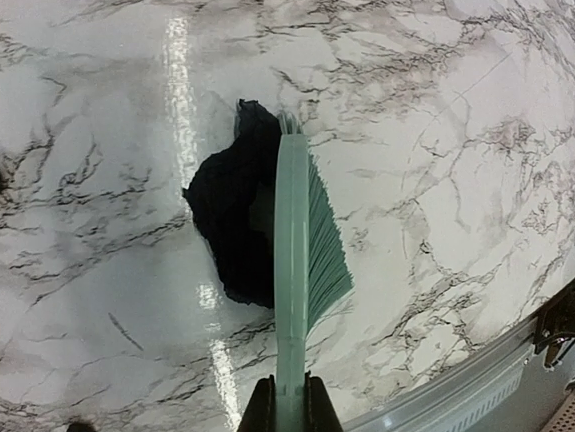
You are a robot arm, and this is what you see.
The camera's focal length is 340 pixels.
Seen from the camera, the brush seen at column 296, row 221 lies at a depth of 88 mm.
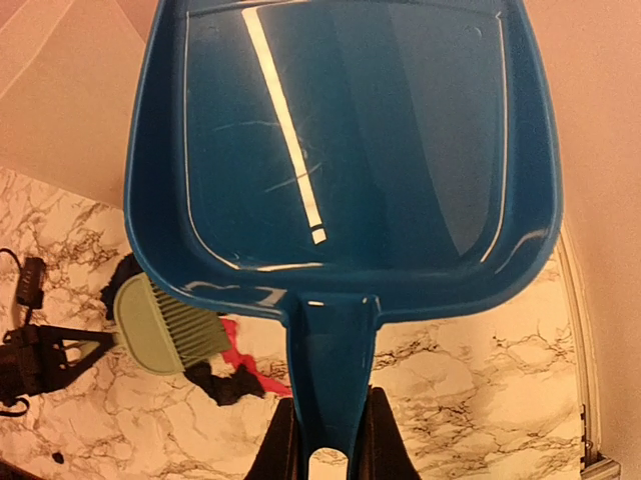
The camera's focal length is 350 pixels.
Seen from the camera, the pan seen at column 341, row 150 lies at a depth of 100 mm.
